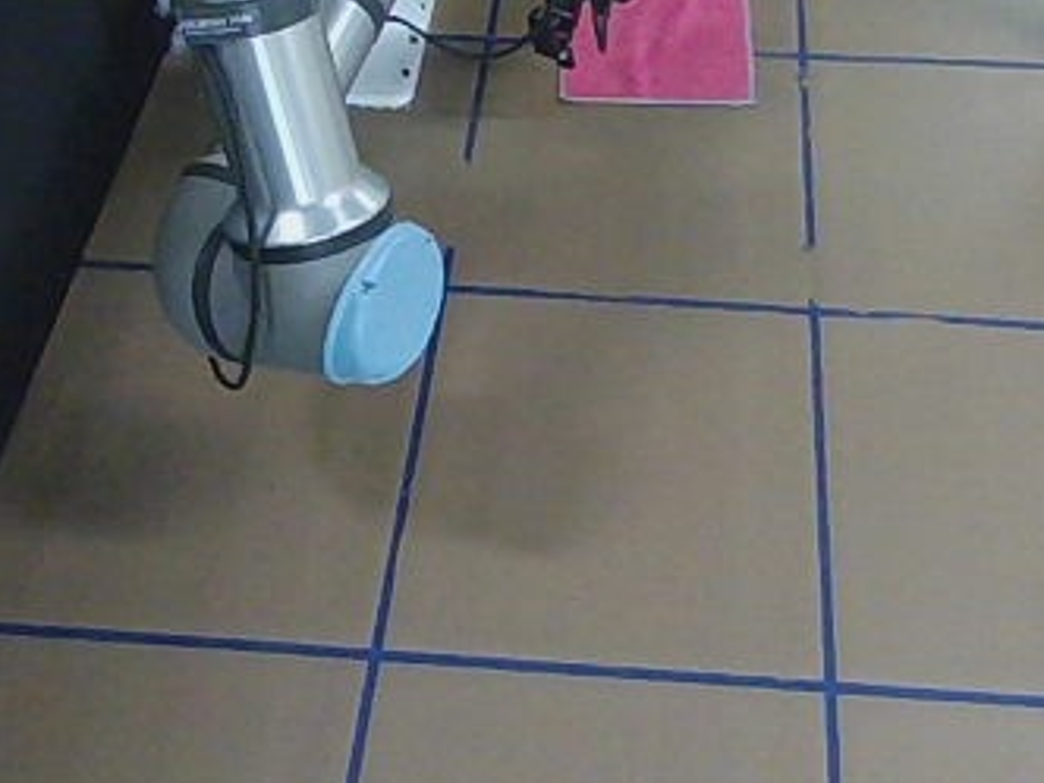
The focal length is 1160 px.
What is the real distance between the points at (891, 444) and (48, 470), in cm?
82.2
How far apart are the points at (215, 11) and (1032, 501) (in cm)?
84.8
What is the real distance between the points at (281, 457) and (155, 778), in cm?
30.8
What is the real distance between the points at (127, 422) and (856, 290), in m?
0.769
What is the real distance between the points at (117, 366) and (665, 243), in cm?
59.3
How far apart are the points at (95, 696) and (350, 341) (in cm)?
46.5
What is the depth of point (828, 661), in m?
1.021
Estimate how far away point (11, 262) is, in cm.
131.5
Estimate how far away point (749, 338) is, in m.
1.220
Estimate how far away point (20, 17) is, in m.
1.272
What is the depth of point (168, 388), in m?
1.183
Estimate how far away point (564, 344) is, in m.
1.215
